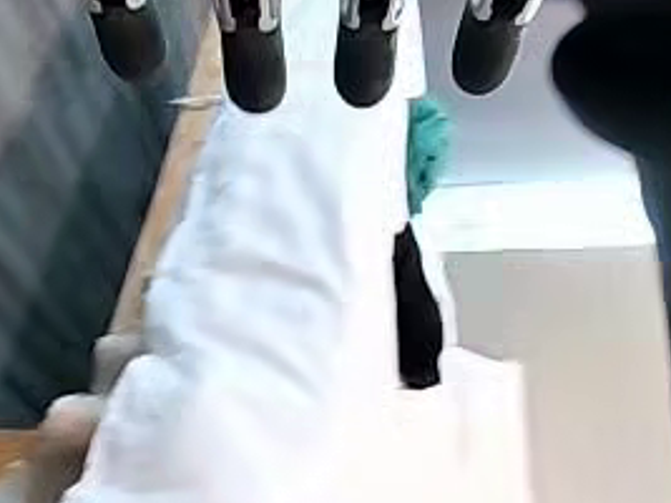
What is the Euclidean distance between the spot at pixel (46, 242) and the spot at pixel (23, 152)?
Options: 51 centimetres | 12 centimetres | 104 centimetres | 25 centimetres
12 centimetres
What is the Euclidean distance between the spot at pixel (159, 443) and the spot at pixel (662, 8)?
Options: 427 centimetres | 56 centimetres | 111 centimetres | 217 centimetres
56 centimetres
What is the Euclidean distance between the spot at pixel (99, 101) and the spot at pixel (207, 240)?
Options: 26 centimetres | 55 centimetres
55 centimetres
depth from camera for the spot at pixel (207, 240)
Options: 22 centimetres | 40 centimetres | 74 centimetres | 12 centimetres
74 centimetres
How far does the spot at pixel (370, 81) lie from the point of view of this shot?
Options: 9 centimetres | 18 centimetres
18 centimetres
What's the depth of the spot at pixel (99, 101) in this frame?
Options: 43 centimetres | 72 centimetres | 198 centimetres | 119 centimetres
119 centimetres
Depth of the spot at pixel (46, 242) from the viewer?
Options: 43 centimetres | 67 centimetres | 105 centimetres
105 centimetres
